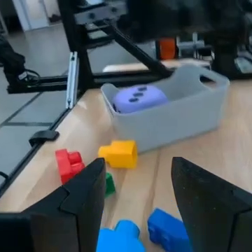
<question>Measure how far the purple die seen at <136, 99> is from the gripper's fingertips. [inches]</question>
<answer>10.2 inches</answer>
